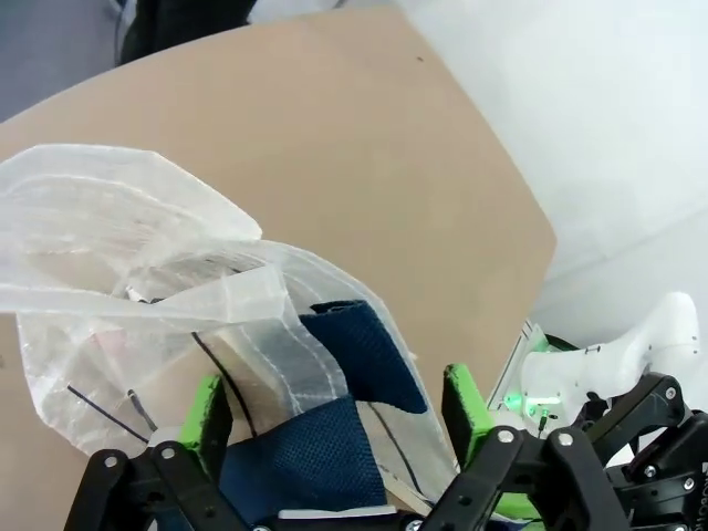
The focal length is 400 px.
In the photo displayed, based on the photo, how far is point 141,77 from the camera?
343mm

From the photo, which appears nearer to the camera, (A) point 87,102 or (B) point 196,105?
(A) point 87,102

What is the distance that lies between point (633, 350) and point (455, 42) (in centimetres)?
108.1

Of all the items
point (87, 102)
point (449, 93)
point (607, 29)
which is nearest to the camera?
point (87, 102)

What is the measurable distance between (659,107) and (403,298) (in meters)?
1.062

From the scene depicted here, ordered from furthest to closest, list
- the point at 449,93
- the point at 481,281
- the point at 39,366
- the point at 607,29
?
the point at 607,29
the point at 449,93
the point at 481,281
the point at 39,366

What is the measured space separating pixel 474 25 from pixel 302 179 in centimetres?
106.0

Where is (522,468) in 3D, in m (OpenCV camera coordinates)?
(0.045, 0.051, 0.097)

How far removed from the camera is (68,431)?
0.238 meters

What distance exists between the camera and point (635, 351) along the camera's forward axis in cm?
69.4

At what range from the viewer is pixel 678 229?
1026 mm

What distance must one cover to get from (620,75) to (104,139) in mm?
1250

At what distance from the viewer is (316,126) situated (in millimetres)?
463

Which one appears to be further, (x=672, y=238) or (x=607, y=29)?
(x=672, y=238)

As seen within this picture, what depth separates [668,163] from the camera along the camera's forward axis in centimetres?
93.8

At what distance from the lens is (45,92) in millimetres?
1022

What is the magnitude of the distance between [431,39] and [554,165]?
603 mm

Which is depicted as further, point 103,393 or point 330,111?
point 330,111

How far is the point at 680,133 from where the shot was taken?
2.814 ft

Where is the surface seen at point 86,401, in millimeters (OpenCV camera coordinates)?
(-214, 90, 251)

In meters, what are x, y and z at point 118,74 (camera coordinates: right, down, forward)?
(-0.257, -0.223, 0.327)

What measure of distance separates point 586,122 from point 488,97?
341 mm

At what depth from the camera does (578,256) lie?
4.403 feet
